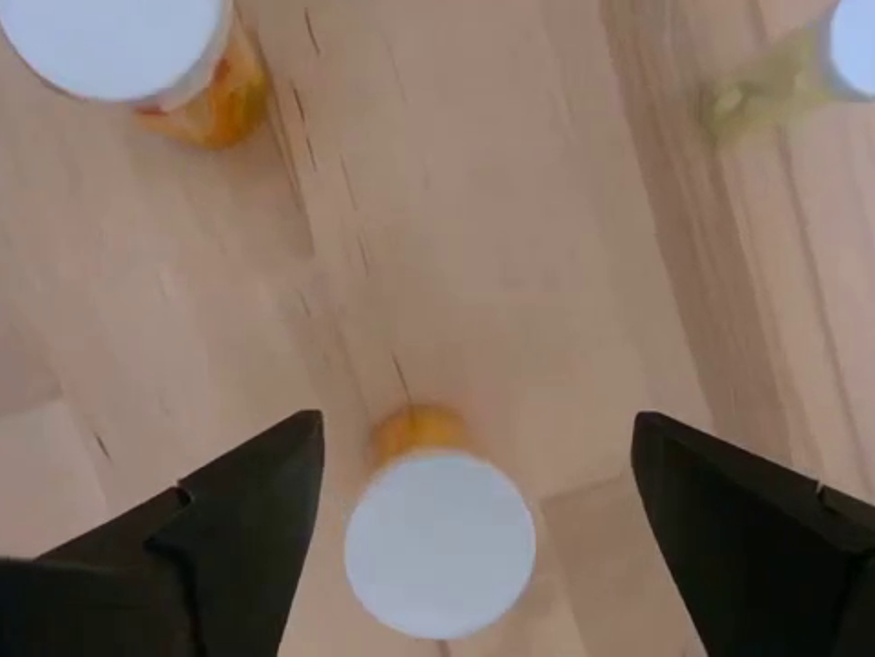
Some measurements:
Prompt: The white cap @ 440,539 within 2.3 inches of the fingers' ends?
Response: yep

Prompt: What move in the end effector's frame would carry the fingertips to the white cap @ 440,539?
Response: left by 0.4 inches, then down by 1.4 inches, then forward by 0.5 inches

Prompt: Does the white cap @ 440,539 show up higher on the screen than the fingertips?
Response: nope

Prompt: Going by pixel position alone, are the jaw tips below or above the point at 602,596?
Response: above

